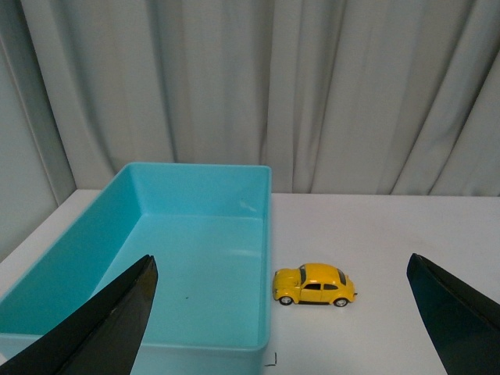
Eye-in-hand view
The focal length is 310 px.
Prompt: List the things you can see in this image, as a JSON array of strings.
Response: ["turquoise bin", "yellow toy car", "white table", "light grey curtain", "black gripper fingers"]

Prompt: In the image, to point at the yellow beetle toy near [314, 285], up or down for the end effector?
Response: To point right at the yellow beetle toy near [314, 285], the image-frame shift for the gripper is down.

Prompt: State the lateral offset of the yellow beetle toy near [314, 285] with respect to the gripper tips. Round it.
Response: Measured left/right from the fingertips, the yellow beetle toy near [314, 285] sits 7 cm to the right.

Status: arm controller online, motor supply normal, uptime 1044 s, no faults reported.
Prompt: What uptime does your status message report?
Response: 1044 s

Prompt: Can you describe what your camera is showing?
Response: A yellow toy car sits on a white table beside an open turquoise bin, with a light grey curtain behind and black gripper fingers at the lower edges.

